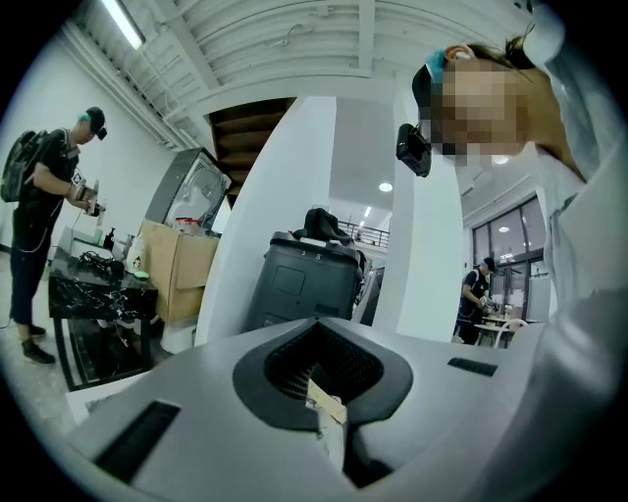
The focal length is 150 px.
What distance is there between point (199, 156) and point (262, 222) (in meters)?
1.054

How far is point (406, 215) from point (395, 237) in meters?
0.116

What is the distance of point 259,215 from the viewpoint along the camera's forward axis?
93.1cm

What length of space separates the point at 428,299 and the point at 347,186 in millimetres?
6095

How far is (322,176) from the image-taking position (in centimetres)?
247.7

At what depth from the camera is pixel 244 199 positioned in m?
0.799

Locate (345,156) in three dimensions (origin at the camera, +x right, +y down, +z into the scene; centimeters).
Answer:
(101.4, -305.7, 440.4)

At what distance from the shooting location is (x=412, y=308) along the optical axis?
36.6cm

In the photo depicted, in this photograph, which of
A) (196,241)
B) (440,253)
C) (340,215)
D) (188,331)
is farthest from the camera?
(340,215)

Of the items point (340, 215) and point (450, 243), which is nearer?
point (450, 243)

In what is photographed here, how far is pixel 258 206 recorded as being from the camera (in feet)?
2.923

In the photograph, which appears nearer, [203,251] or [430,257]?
[430,257]

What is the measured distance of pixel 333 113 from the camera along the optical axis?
208.3cm

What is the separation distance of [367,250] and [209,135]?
6.270m

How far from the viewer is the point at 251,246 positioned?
92.2 cm

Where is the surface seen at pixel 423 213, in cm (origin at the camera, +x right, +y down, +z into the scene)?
(36.3, -11.8, 42.6)

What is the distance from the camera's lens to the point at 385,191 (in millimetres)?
5437

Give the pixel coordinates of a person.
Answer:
[48,197]
